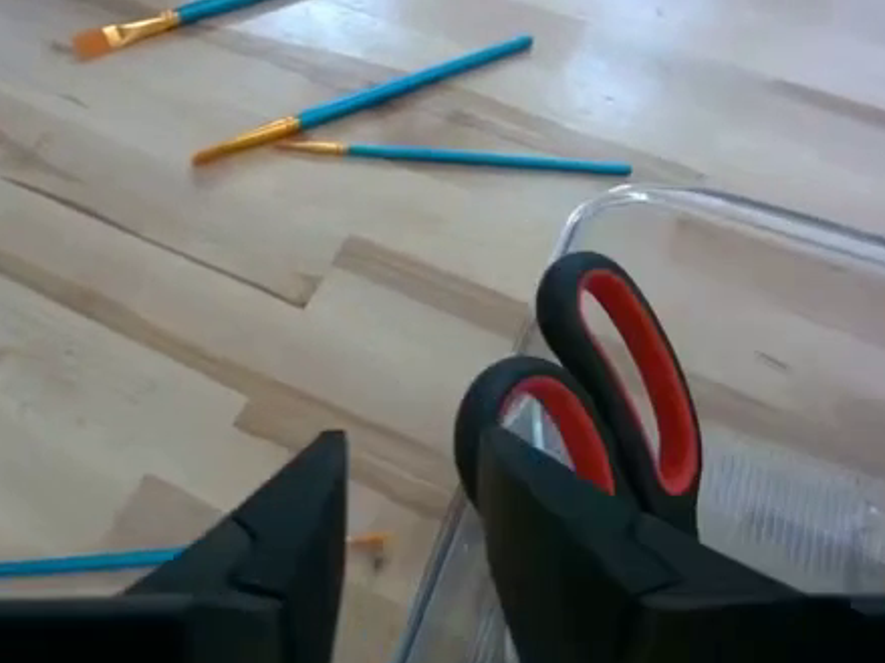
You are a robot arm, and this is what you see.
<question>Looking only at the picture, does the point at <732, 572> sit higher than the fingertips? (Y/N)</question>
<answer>N</answer>
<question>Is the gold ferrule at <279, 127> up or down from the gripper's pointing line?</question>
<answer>Up</answer>
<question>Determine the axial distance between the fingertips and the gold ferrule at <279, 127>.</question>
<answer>23.9 cm</answer>
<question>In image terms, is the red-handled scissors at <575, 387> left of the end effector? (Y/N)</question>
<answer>N</answer>
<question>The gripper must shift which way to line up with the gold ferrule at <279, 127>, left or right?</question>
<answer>Left</answer>
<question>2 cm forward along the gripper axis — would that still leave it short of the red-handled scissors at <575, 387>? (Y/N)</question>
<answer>Y</answer>
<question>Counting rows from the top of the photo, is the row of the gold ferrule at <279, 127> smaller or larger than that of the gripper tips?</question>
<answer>Smaller</answer>
